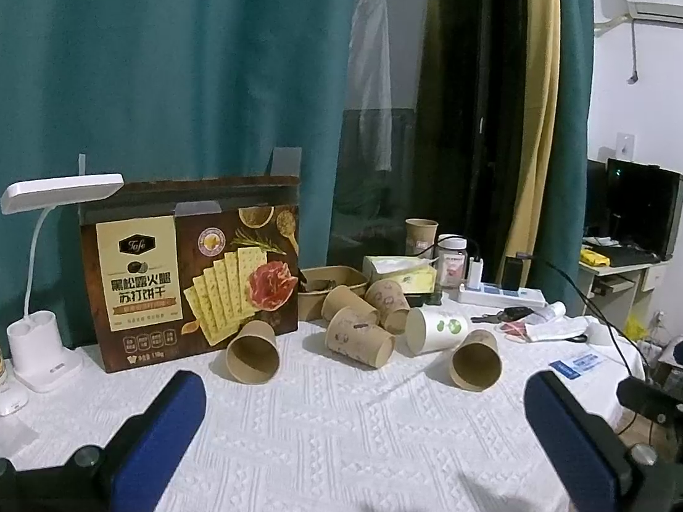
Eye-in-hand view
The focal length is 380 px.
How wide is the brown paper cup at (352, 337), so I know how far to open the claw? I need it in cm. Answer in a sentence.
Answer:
The true width of the brown paper cup at (352, 337) is 5.9 cm.
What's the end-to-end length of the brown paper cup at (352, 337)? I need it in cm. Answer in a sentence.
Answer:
The physical length of the brown paper cup at (352, 337) comes to roughly 9.8 cm.
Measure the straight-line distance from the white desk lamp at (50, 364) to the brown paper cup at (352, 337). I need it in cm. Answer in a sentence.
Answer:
A straight line from the white desk lamp at (50, 364) to the brown paper cup at (352, 337) would be 45.5 cm long.
